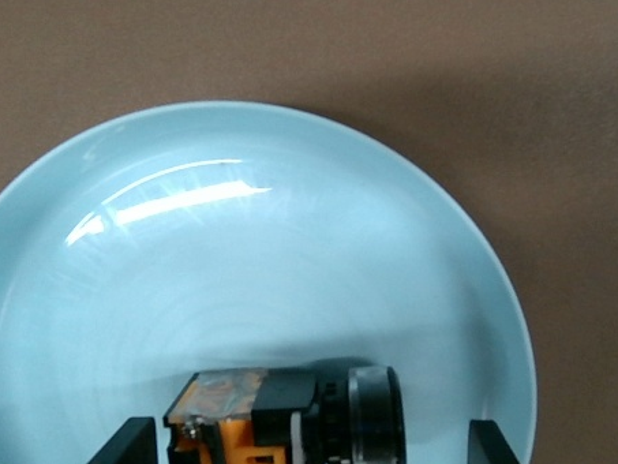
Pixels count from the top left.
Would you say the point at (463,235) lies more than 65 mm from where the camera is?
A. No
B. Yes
B.
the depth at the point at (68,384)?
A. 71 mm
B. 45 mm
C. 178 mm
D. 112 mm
C.
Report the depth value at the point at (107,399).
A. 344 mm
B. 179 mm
B.
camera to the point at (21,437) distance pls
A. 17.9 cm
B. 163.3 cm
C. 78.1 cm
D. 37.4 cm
A.
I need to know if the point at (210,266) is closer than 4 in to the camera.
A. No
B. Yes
A.
